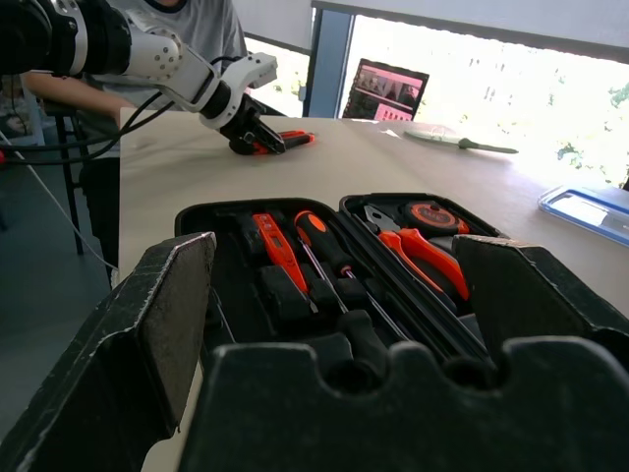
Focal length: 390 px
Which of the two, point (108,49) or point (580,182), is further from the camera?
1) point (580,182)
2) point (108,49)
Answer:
1
